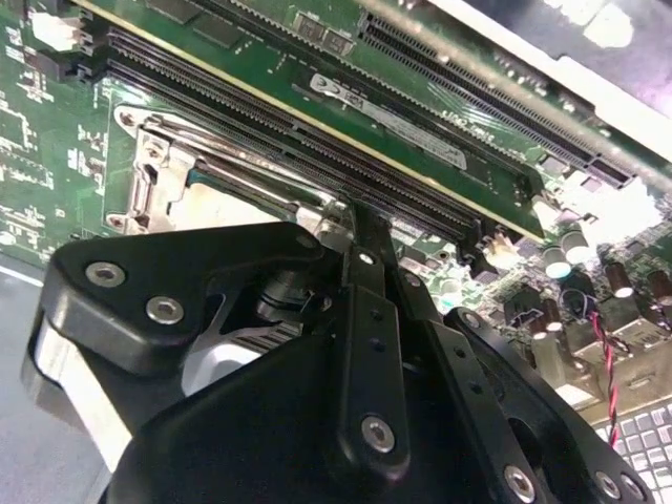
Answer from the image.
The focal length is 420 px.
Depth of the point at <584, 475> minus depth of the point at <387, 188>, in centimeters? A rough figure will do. approx. -7 cm
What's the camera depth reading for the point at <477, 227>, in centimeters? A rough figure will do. approx. 15 cm
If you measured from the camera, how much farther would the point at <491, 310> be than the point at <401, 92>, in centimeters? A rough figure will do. approx. 6 cm
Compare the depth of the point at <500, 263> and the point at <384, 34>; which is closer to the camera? the point at <384, 34>
